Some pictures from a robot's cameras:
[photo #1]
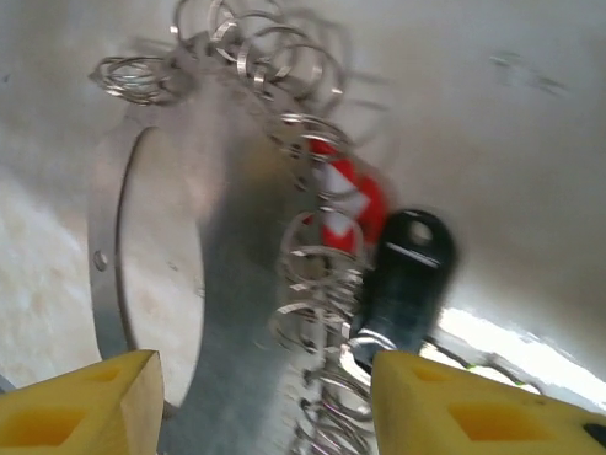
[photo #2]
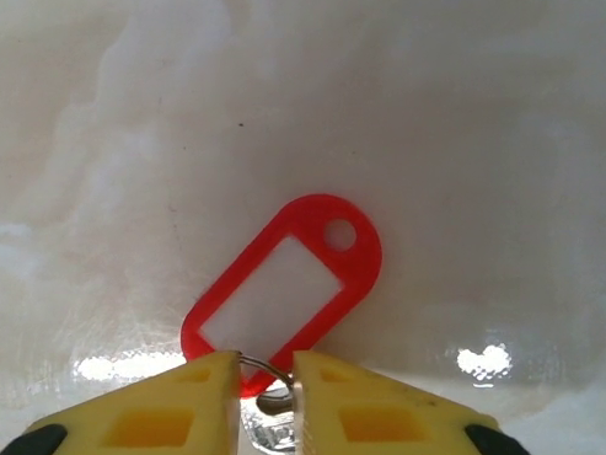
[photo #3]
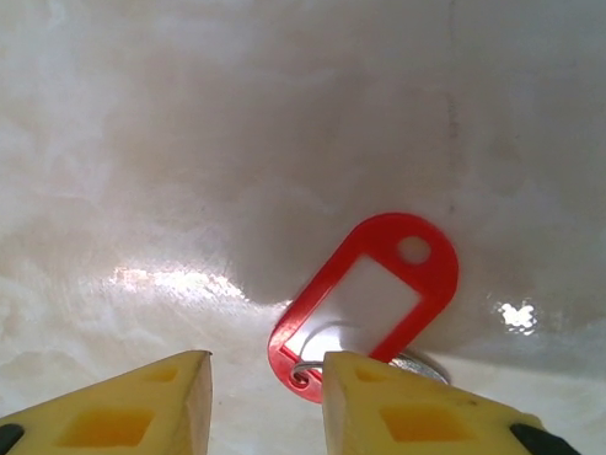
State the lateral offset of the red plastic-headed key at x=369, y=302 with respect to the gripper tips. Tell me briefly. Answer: Approximately 21 mm to the right.
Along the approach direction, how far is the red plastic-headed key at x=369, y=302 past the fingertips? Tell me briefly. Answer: 10 mm more.
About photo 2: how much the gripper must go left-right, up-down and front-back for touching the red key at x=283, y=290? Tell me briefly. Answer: 3 mm to the right, 12 mm up and 10 mm forward to get there.
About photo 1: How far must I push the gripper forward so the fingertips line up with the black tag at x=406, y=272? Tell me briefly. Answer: Close to 37 mm.
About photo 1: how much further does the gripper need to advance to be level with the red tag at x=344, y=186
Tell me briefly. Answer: 54 mm more.
